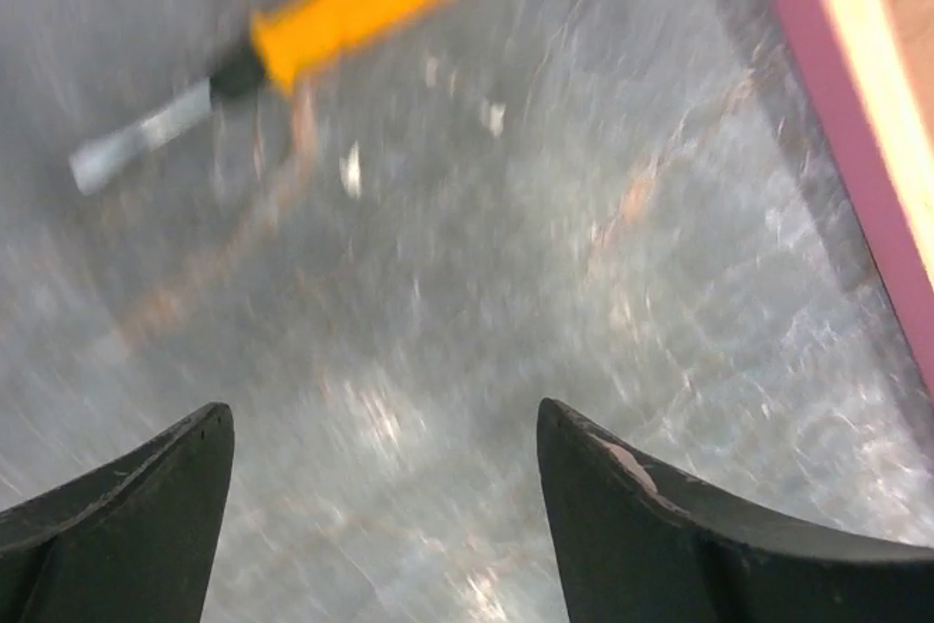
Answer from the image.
Ignoring sideways offset, the yellow-handled screwdriver is ahead of the fingertips along the gripper's axis by 3.9 in.
The side of the gripper that the yellow-handled screwdriver is on is the left.
